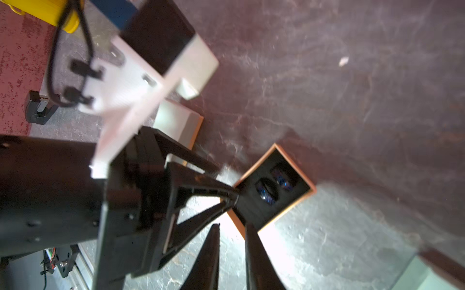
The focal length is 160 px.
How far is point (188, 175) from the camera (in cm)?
10.7
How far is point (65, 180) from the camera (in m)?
0.08
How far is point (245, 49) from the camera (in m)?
0.18
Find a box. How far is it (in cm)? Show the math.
Position in the image: (252, 209)
Edge pixels: (228, 215), (297, 166)
Size in pixels = √((297 - 228)² + (215 - 166)²) = 85 px
Actual size ≈ 7.9 cm
Depth = focal length × actual size / size in pixels = 160 × 7.9 / 85 = 14.9 cm
